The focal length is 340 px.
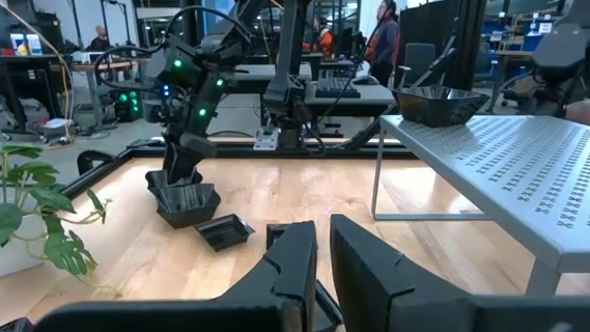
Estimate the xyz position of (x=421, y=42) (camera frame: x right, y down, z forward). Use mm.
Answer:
(1948, -1910, 5203)

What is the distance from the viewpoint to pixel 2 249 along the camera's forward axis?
0.349 m

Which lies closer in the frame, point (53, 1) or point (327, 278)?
point (327, 278)

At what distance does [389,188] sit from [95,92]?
4.959 meters

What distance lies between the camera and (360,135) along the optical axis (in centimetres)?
80.5

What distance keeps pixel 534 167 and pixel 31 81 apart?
17.144ft

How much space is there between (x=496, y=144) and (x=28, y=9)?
204.25 inches

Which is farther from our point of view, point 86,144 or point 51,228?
point 86,144

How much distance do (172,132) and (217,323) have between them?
511 millimetres

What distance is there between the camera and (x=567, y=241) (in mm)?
179

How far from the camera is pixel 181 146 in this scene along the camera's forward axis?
50.3 centimetres

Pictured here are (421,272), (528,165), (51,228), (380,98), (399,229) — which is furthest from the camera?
(380,98)

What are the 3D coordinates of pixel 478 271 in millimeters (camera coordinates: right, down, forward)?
(211, 121, 387)

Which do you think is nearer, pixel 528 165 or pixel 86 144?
pixel 528 165

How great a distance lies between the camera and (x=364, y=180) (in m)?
0.655

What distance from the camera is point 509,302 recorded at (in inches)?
1.40

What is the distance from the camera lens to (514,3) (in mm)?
4683

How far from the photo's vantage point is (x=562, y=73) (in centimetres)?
52.1

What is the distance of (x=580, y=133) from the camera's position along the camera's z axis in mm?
373

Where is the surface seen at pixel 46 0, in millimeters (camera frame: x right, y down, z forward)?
(-2969, -1973, 3895)

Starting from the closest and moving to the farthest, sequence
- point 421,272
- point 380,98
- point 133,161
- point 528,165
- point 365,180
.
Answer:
point 421,272 → point 528,165 → point 365,180 → point 133,161 → point 380,98

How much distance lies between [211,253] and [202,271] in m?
0.036

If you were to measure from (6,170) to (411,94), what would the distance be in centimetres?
48.9
